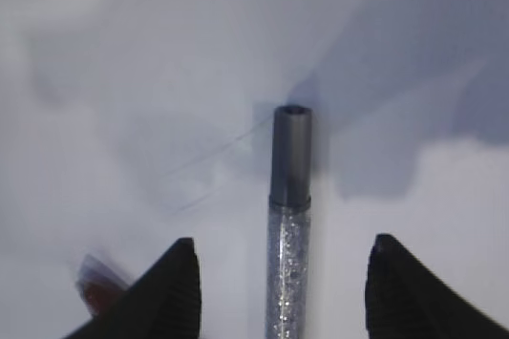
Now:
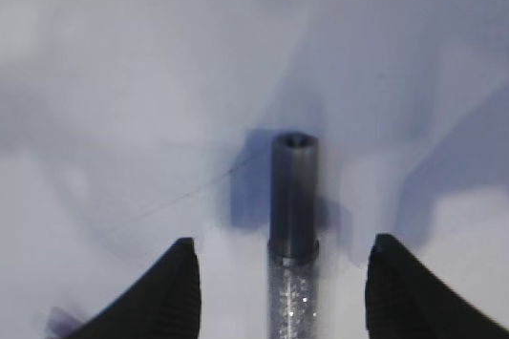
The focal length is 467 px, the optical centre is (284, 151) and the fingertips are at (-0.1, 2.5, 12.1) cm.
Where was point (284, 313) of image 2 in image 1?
[280, 255]
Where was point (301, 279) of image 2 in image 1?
[295, 225]
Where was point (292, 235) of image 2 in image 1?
[289, 186]
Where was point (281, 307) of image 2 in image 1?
[277, 249]
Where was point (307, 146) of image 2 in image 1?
[302, 114]
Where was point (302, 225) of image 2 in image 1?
[297, 178]
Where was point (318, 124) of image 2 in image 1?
[314, 97]
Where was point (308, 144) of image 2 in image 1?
[304, 112]
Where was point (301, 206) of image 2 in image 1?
[296, 163]
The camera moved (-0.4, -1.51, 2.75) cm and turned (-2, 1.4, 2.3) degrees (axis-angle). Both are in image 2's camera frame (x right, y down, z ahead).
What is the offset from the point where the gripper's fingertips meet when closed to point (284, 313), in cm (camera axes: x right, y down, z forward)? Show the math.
In image 1: (280, 255)
Lens distortion: small
Corrected for the turn = (280, 255) rotated by (2, -1.4, -2.3) degrees = (272, 238)
Parallax in y = 238 - 313 = -75 px
Pixels from centre = 238 - 151 = 87 px
Depth = (focal length · move down - pixels from centre · move ahead) / parallax = (467 · (-1.51) - 87 · 2.75) / (-75) = (-705.17 - 239.25) / (-75) = -944.42 / (-75) = 12.6 cm
Right of the camera = (x - centre x) · depth / focal length = (284 - 284) · 12.6 / 467 = 0.0 cm
Down from the camera = (y - centre y) · depth / focal length = (313 - 151) · 12.6 / 467 = 4.4 cm
Offset = (right, down, depth) - fingertips = (0.0, 4.4, 12.6) - (-0.1, 2.5, 12.1) = (0.1, 1.9, 0.5) cm
Is that point where the fingertips would close? no
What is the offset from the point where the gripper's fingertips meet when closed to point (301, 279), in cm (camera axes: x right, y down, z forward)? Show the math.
In image 1: (295, 225)
Lens distortion: small
Corrected for the turn = (295, 225) rotated by (2, -1.4, -2.3) degrees = (286, 208)
Parallax in y = 208 - 279 = -71 px
Pixels from centre = 208 - 151 = 57 px
Depth = (focal length · move down - pixels from centre · move ahead) / parallax = (467 · (-1.51) - 57 · 2.75) / (-71) = (-705.17 - 156.75) / (-71) = -861.92 / (-71) = 12.1 cm
Right of the camera = (x - centre x) · depth / focal length = (301 - 284) · 12.1 / 467 = 0.4 cm
Down from the camera = (y - centre y) · depth / focal length = (279 - 151) · 12.1 / 467 = 3.3 cm
Offset = (right, down, depth) - fingertips = (0.4, 3.3, 12.1) - (-0.1, 2.5, 12.1) = (0.5, 0.8, 0.0) cm
Is that point where the fingertips would close? yes
